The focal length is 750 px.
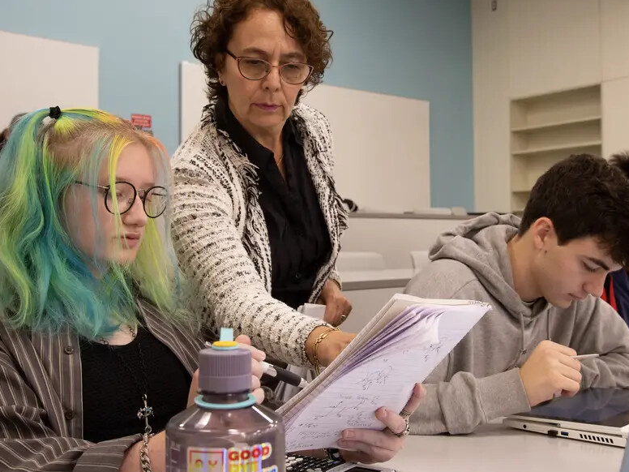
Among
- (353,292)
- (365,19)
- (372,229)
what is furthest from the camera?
(365,19)

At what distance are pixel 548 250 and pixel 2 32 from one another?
4.27 m

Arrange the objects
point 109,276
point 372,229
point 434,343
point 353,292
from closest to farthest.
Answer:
point 434,343
point 109,276
point 353,292
point 372,229

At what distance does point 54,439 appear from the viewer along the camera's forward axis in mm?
837

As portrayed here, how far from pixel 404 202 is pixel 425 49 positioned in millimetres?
1555

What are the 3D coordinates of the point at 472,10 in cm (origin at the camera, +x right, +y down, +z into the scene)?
(164, -233, 766)

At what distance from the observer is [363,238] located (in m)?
4.19

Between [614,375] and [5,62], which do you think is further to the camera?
[5,62]

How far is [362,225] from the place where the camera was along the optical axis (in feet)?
13.7

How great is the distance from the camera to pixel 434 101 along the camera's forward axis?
7.31m

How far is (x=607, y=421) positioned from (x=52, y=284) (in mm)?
820

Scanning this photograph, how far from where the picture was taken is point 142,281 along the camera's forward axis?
1120mm

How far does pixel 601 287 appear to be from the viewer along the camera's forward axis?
1.37m

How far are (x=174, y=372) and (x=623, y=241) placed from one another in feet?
2.69

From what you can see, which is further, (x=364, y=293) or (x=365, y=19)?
(x=365, y=19)

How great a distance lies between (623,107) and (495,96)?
4.71 feet

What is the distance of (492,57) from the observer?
7471 millimetres

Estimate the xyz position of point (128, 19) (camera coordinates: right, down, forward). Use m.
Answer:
(-1.29, -1.51, 5.31)

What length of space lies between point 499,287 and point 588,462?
479 mm

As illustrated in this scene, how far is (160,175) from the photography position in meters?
1.08

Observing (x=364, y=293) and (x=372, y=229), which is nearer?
(x=364, y=293)

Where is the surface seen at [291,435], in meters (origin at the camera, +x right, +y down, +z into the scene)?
(-0.02, 0.21, 0.80)

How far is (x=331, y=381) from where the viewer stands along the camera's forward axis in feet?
2.35
